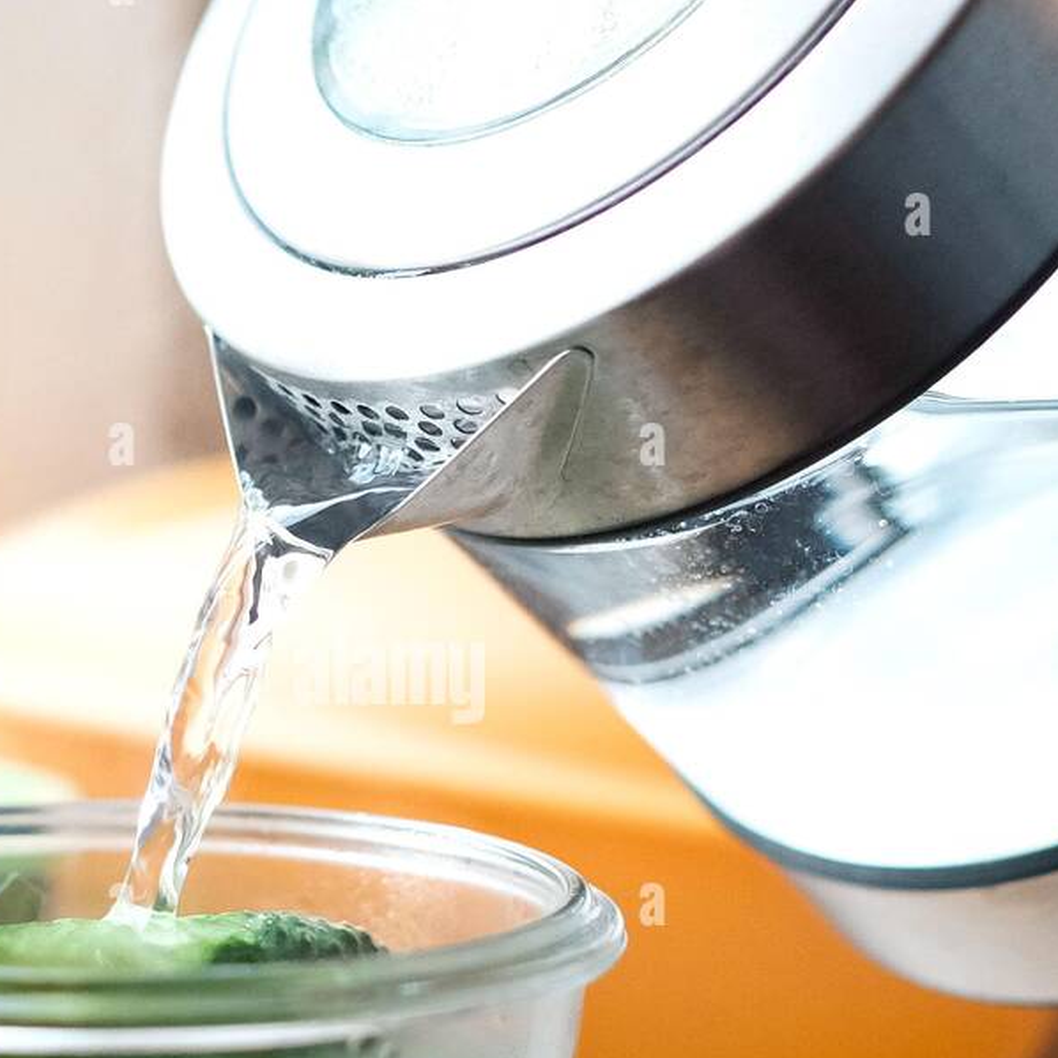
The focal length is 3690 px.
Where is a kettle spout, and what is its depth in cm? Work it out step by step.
Pixel: (391, 453)
Endpoints: (236, 457), (572, 443)
Apparent size = √((572 - 236)² + (457 - 443)²) = 336 px
True size ≈ 4.3 cm
Distance = focal length × true size / apparent size = 3690 × 4.3 / 336 = 47.2 cm
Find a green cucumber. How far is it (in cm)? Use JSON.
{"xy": [151, 945], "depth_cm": 44.9}
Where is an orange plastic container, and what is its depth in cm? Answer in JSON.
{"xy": [459, 756], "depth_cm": 73.8}
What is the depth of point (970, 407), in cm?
49.4
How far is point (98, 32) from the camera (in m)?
0.968
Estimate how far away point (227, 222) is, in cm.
48.1
